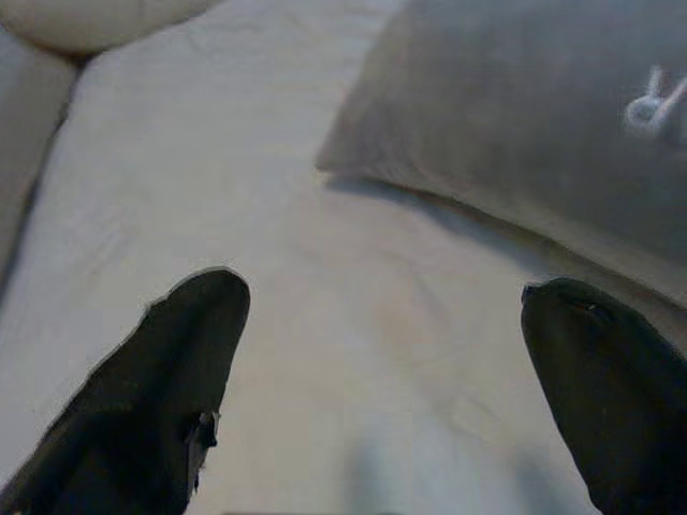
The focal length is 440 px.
The estimated distance from the surface at x=155, y=276 to the surface at x=435, y=184 is 24.3 centimetres.
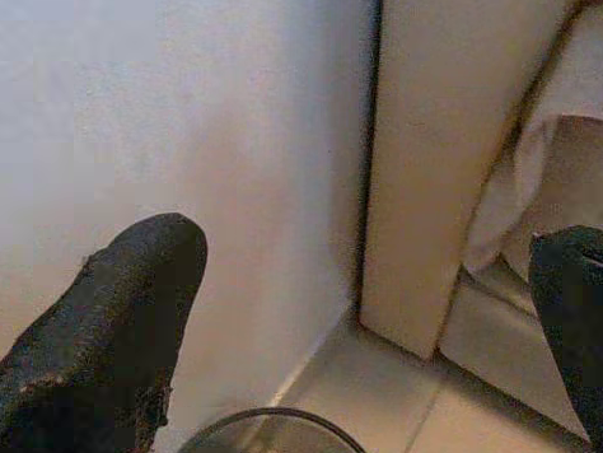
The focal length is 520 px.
The estimated distance from the surface at x=297, y=48 to the surface at x=103, y=398 is 37.8 centimetres.
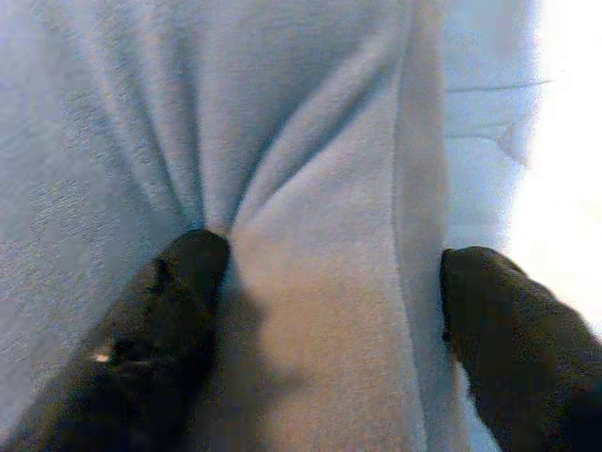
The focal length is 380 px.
The estimated distance from the surface at x=494, y=346 to the surface at x=23, y=49 is 11.9 centimetres.
